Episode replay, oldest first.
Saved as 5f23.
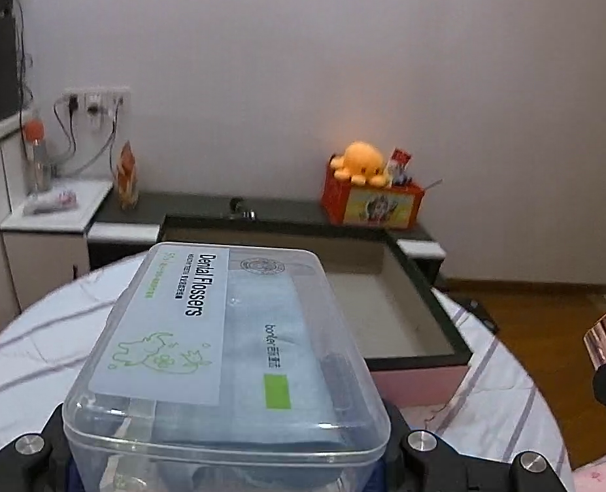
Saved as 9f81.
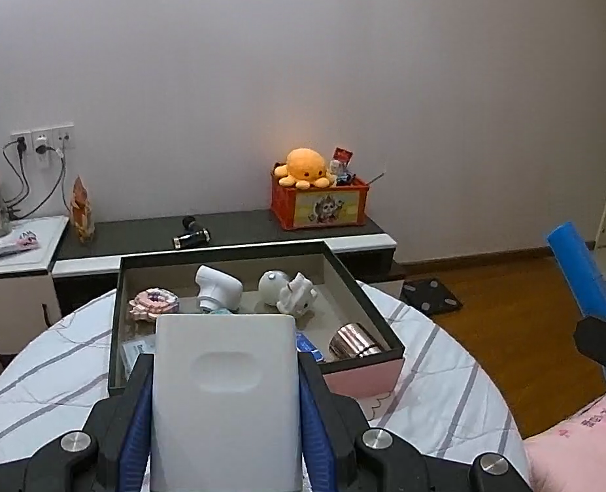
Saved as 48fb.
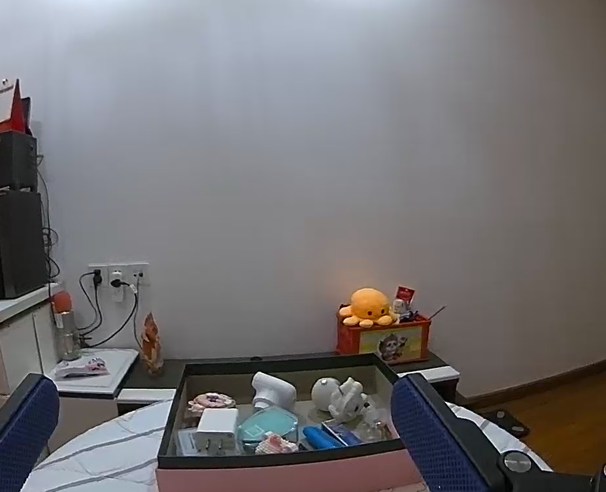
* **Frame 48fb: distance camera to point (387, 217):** 163.8 centimetres.
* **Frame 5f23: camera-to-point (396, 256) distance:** 48.2 centimetres.
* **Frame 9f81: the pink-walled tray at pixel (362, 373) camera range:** 37.2 centimetres.
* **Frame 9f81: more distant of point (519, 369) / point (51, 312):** Point (519, 369).
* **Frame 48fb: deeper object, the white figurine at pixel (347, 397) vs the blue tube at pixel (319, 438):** The white figurine.
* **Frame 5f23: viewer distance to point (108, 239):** 108.7 centimetres.
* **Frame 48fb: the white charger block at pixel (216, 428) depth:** 36.0 centimetres.
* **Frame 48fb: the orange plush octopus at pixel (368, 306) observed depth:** 142.8 centimetres.
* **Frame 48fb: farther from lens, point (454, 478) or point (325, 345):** Point (325, 345).
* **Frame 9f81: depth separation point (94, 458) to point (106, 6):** 101.9 centimetres.
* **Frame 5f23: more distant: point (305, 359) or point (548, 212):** Point (548, 212).
